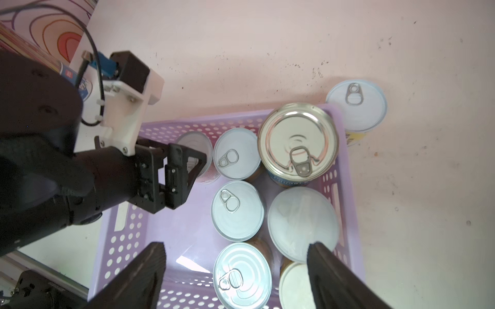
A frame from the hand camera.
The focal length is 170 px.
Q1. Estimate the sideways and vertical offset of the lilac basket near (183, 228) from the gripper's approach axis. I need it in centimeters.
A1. left 10 cm, then down 17 cm

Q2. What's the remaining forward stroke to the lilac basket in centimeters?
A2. 16 cm

